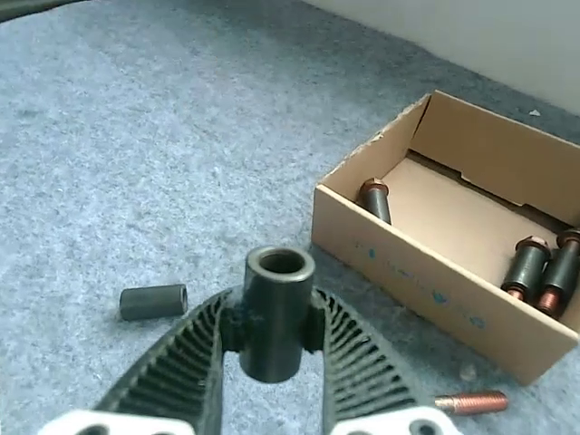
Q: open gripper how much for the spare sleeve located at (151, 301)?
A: 1.8 centimetres
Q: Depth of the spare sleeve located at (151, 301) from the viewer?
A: 22.9 centimetres
